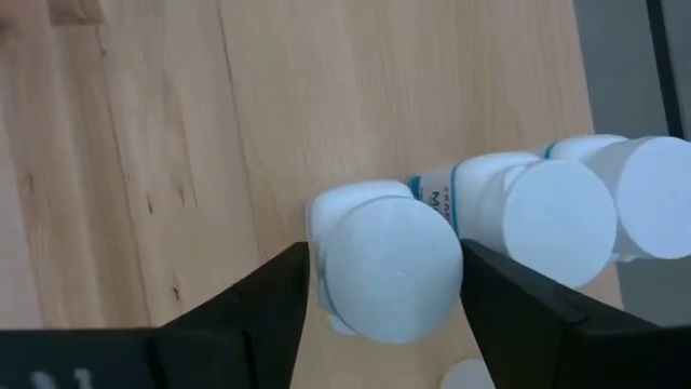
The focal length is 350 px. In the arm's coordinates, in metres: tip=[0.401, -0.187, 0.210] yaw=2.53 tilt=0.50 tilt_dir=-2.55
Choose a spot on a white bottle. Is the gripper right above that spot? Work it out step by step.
White bottle: pixel (384, 265)
Going straight down, the gripper lands at: (382, 256)
Offset right in the image ~ -0.004 m
Offset up in the image ~ -0.001 m
Image right, in the arm's axes = (cos(yaw), sin(yaw)) = (cos(2.53), sin(2.53)) = (-0.819, 0.574)
Image up, in the arm's axes = (-sin(yaw), cos(yaw)) = (-0.574, -0.819)
Move = offset right * image right + offset up * image up = -0.004 * (-0.819, 0.574) + (-0.001) * (-0.574, -0.819) = (0.004, -0.001) m
New position = tip + move = (0.401, -0.187) + (0.004, -0.001) = (0.405, -0.188) m
Distance to move = sqrt(0.004**2 + (-0.001)**2) = 0.004 m
Lined up (within 0.02 m)? 0.004 < 0.02, so yes
